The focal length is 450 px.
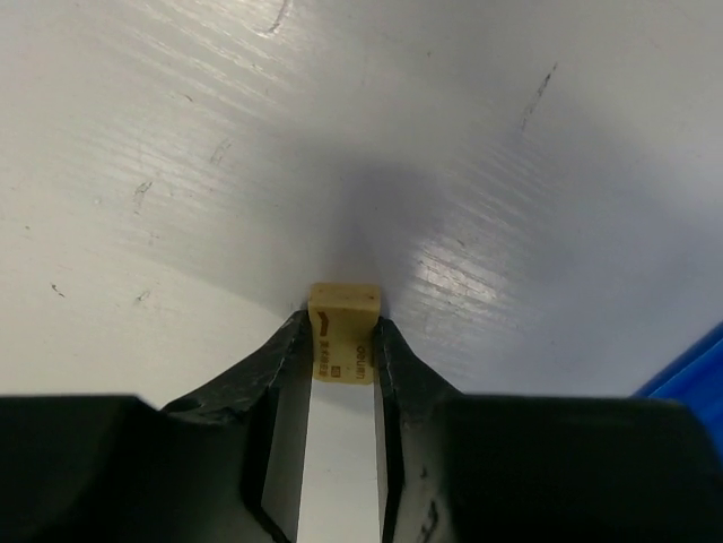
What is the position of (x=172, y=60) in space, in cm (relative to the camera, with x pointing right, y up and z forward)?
(-4.6, 5.2, 10.7)

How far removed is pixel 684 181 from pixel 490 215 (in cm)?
5.4

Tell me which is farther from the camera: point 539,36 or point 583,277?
point 583,277

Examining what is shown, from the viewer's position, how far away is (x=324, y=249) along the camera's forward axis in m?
0.14

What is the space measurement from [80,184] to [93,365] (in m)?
0.07

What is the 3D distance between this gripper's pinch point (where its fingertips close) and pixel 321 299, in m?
0.02

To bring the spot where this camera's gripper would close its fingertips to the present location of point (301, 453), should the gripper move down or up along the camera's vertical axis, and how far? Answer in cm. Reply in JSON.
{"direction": "down", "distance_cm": 3.2}

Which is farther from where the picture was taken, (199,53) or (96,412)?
(199,53)

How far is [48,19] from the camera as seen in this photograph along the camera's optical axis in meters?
0.10

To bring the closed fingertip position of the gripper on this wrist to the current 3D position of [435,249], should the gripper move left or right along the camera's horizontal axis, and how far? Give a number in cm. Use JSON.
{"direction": "right", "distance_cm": 2.9}

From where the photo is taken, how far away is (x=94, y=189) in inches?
4.93

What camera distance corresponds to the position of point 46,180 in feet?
0.41

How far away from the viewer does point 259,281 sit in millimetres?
142

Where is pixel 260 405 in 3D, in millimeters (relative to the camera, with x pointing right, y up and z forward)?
(-17, -22, 76)

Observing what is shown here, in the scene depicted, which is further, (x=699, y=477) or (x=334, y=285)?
(x=334, y=285)

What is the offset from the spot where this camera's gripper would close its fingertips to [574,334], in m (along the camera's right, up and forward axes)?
(0.080, -0.004, 0.004)

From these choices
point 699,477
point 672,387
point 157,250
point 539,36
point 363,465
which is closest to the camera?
point 699,477

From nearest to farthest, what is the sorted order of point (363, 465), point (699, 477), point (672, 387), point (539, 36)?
point (699, 477), point (539, 36), point (672, 387), point (363, 465)

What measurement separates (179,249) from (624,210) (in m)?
0.13

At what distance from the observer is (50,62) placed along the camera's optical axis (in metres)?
0.11

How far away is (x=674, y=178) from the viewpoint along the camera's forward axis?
0.400 feet

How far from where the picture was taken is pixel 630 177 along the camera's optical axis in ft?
0.40

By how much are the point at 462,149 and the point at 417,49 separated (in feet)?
0.09

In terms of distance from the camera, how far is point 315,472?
0.20 m

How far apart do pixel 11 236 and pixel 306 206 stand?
0.09 metres

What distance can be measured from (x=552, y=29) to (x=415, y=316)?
0.09 meters

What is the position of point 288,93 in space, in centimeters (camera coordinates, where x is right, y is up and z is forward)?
(-1.8, 4.6, 11.1)
